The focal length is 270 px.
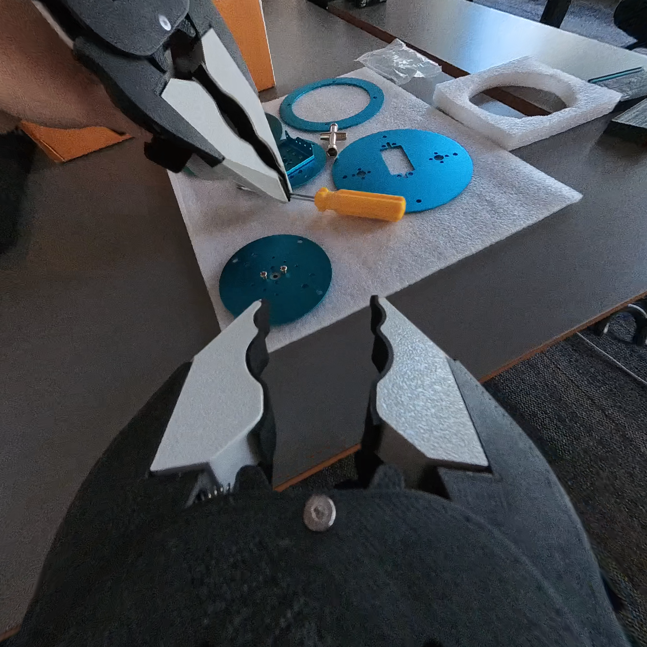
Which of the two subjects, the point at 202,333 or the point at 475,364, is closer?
the point at 475,364

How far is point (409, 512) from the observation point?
1.97 inches

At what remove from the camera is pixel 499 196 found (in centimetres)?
21.1

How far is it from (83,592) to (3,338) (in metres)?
0.258

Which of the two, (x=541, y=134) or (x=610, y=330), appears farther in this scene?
(x=610, y=330)

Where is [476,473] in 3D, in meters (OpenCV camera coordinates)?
(0.034, 0.033, 0.060)

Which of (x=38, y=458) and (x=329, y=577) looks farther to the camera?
(x=38, y=458)

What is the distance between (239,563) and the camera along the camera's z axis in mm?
44

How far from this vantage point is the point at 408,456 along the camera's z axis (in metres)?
0.065

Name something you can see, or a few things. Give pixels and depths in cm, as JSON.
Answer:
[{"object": "plastic bag", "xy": [399, 63], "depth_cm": 31.7}, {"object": "screwdriver", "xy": [360, 205], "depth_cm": 20.3}]

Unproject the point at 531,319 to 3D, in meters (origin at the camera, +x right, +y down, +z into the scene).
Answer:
(0.125, -0.003, 0.163)

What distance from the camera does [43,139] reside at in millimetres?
297

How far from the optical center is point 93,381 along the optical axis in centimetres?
17.6

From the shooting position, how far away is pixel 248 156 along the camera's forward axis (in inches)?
7.24

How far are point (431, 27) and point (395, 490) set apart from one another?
1.944 ft

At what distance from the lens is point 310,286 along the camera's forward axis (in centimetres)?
18.6

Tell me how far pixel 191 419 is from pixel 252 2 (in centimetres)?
43.1

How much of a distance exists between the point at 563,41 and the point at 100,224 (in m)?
0.565
